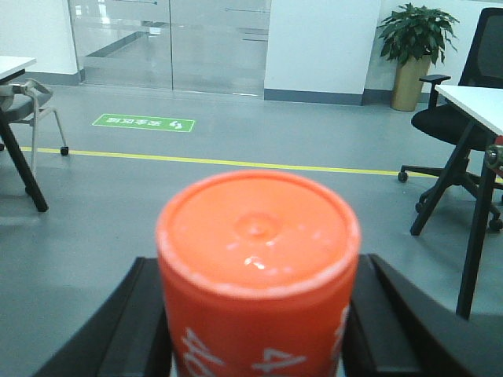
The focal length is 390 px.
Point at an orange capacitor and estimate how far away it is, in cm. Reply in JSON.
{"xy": [258, 267], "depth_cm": 7.5}
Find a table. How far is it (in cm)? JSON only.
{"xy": [471, 117], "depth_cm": 140.9}
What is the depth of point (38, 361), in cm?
121.1
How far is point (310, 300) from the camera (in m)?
0.072
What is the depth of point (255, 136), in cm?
302.2
